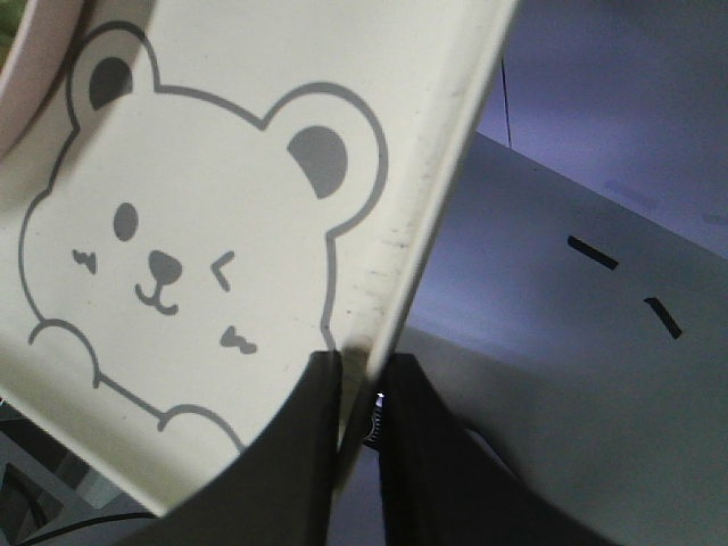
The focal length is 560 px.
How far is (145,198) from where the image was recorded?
0.474ft

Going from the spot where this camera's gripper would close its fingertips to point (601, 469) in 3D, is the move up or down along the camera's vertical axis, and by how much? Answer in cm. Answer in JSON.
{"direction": "down", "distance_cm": 33.7}

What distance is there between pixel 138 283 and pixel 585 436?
38.29 inches

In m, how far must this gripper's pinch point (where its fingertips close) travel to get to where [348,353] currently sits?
0.009

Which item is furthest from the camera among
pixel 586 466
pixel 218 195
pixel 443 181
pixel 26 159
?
pixel 586 466

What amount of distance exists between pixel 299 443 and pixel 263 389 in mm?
54

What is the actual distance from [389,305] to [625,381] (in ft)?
3.194

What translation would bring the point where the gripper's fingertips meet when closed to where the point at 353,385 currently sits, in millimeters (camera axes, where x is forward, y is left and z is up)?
(-21, 2, 7)

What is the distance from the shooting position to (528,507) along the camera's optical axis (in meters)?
0.066

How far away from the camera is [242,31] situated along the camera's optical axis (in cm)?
13.1

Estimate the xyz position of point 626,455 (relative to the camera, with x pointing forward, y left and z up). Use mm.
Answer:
(955, -442, -343)

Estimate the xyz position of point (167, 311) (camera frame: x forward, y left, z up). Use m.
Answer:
(0.143, 0.050, -0.015)

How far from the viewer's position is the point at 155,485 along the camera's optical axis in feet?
0.450

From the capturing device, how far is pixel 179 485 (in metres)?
0.138

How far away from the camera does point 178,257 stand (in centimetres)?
14.1

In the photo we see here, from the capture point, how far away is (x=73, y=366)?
15.8 centimetres

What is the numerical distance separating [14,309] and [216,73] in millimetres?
97

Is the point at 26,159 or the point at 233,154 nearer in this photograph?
the point at 233,154

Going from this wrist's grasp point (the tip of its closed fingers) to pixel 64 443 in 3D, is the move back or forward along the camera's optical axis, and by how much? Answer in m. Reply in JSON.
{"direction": "forward", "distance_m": 0.027}

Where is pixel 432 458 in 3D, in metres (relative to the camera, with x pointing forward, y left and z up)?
(0.077, -0.009, -0.028)

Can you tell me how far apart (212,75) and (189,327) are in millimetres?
62

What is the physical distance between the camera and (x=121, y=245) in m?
0.149

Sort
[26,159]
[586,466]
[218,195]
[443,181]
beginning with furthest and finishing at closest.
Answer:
[586,466], [26,159], [218,195], [443,181]

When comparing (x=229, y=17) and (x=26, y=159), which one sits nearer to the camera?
(x=229, y=17)

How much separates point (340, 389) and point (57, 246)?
0.347 feet

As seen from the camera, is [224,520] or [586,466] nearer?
[224,520]

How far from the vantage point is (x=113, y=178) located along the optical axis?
5.84 inches
